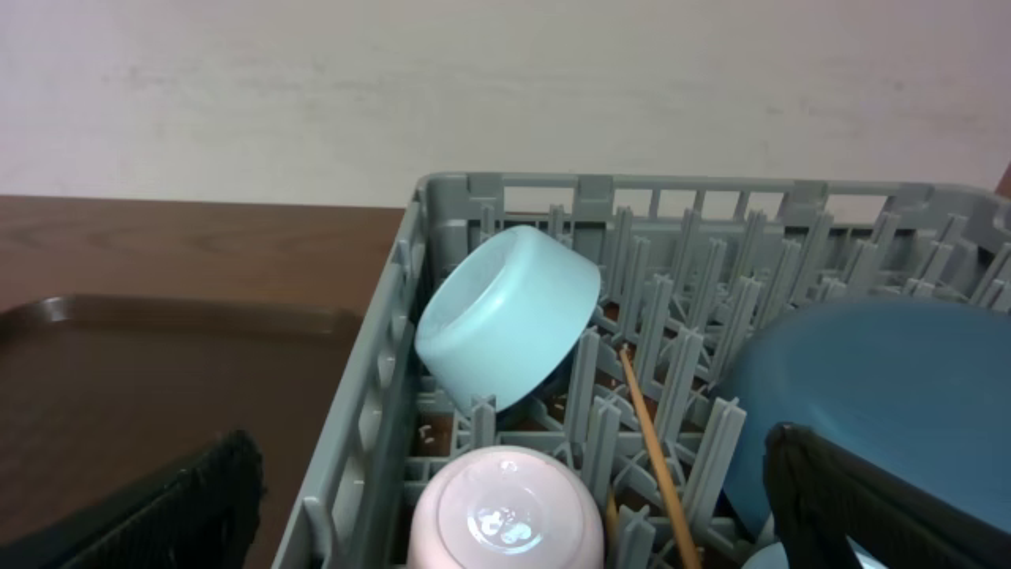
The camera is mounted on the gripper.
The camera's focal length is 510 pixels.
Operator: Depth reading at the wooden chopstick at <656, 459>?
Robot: approximately 10.9 in
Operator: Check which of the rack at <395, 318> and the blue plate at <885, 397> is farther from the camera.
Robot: the rack
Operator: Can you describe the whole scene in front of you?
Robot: A grey plastic rack with upright prongs holds a light blue dish, an upside-down pale pink cup, a larger blue dish and a thin wooden stick. A dark brown tray lies to the left on a brown wooden surface, with a pale wall behind. Two dark gripper fingers reach in from the lower edges of the view.
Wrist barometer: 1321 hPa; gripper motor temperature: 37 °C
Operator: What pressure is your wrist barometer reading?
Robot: 1321 hPa
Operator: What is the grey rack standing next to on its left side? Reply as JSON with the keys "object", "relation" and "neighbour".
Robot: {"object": "grey rack", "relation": "next to", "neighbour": "dark brown tray"}
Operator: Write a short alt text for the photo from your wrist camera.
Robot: Dishes in a grey plastic drying rack
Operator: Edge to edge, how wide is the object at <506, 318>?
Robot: approximately 4.0 in
